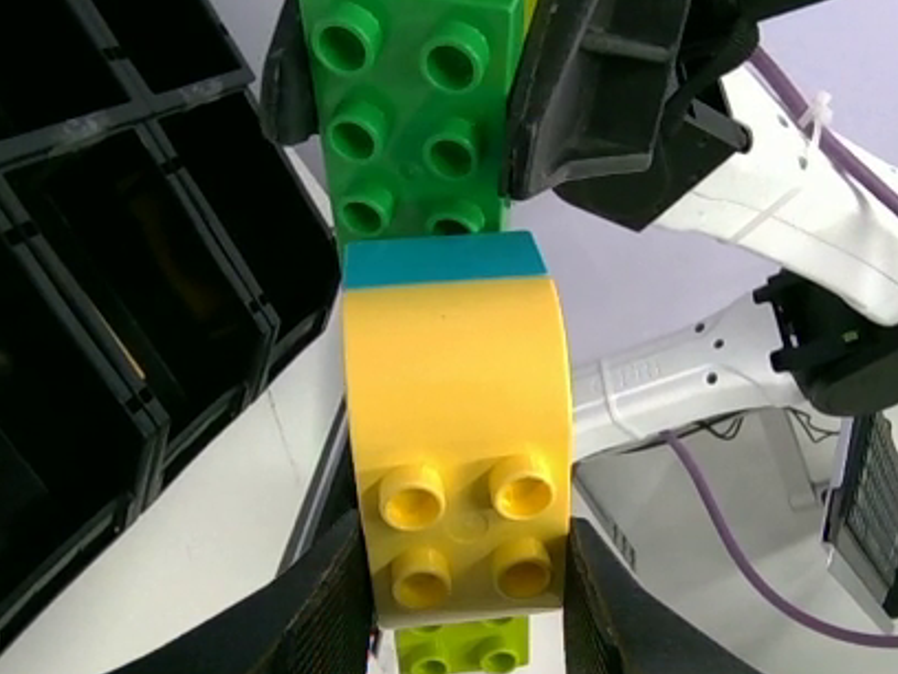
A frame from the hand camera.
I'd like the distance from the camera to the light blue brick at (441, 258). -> 13.3cm
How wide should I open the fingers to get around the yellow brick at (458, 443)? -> 3.1cm
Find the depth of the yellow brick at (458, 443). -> 12.3cm
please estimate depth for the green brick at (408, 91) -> 13.1cm
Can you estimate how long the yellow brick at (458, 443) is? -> 5.4cm
